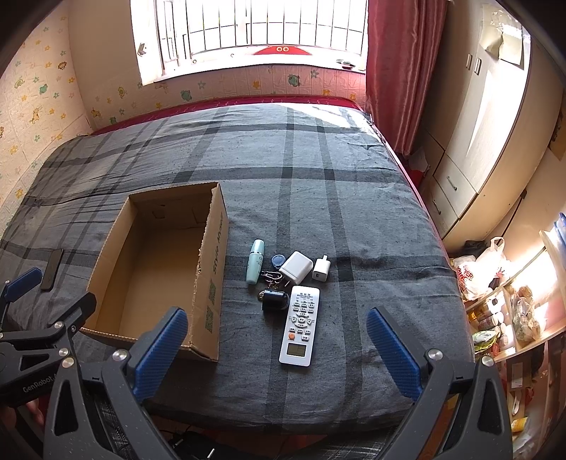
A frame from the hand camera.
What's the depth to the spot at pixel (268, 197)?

0.510 metres

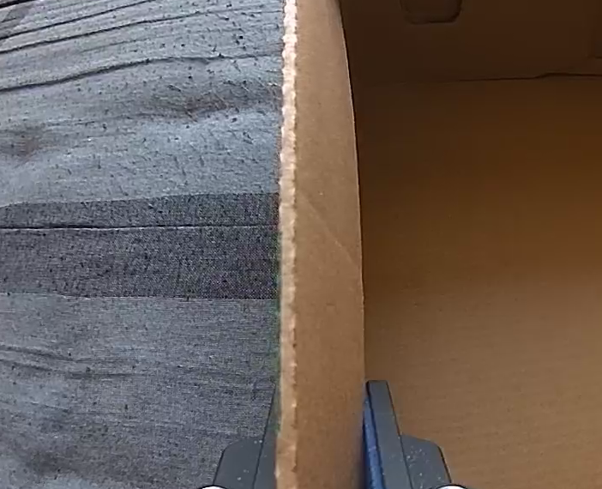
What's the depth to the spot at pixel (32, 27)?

0.363 metres

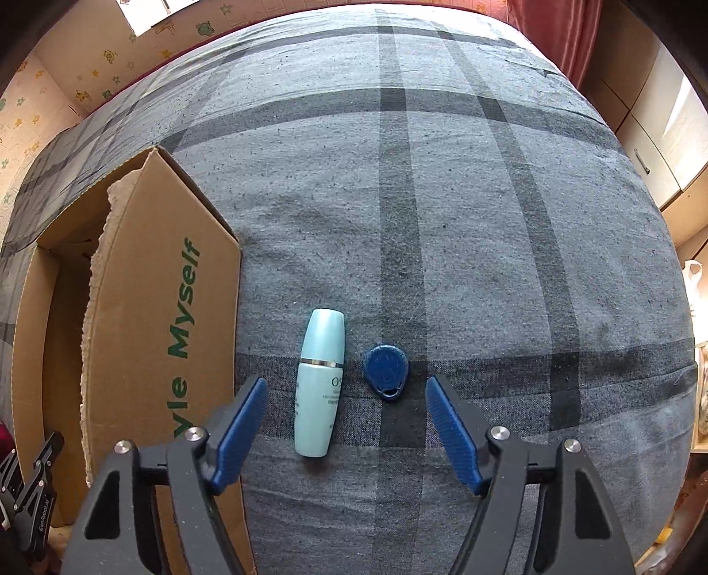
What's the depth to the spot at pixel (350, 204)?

0.194 metres

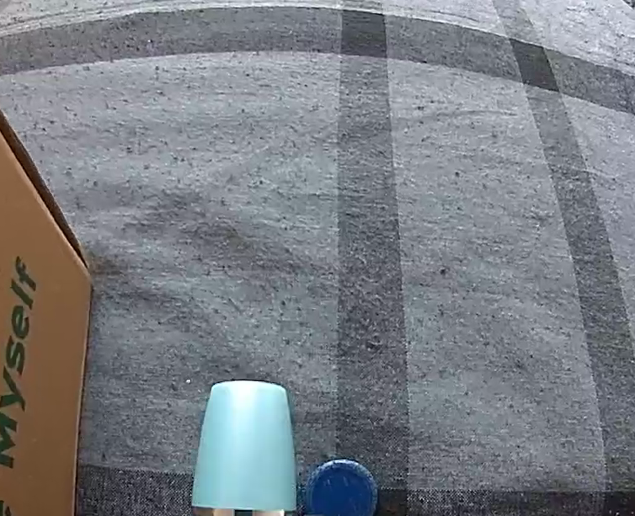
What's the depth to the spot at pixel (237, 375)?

0.193 metres

